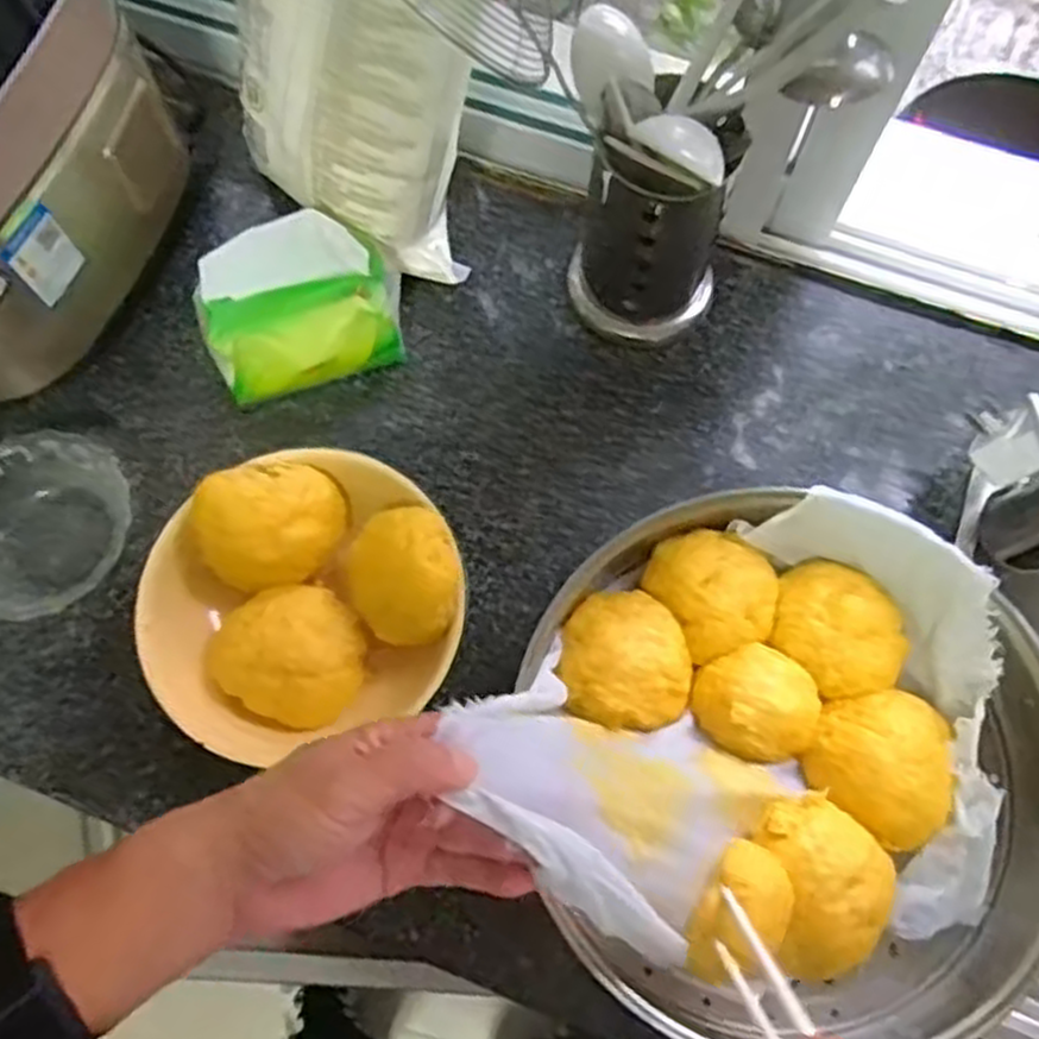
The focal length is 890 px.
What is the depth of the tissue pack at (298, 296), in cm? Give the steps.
Endpoints: (200, 332), (396, 274)
True span ≈ 15.5 cm
Apparent span = sqrt((396 - 200)^2 + (332 - 274)^2) = 204 px
Depth = focal length * true span / apparent span = 890 * 15.5 / 204 = 67.6 cm
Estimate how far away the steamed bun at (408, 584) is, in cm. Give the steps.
Endpoints: (400, 506), (400, 646)
True span ≈ 9.2 cm
Apparent span = 646 - 506 = 140 px
Depth = focal length * true span / apparent span = 890 * 9.2 / 140 = 58.5 cm
